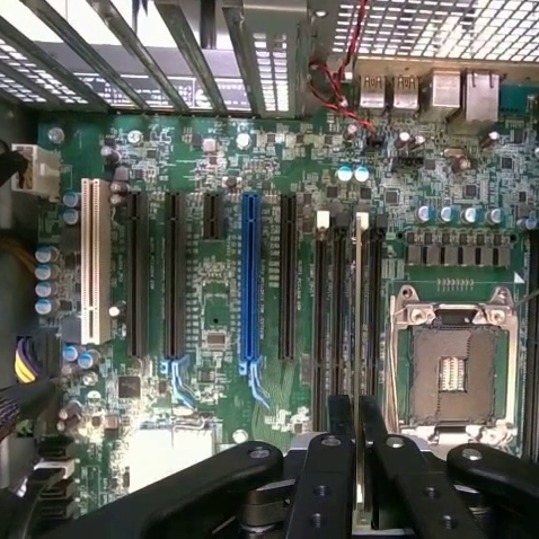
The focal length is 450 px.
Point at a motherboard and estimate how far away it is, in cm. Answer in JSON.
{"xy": [226, 257], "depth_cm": 24.6}
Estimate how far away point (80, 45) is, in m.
0.17
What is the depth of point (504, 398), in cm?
25.8
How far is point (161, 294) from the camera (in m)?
0.24
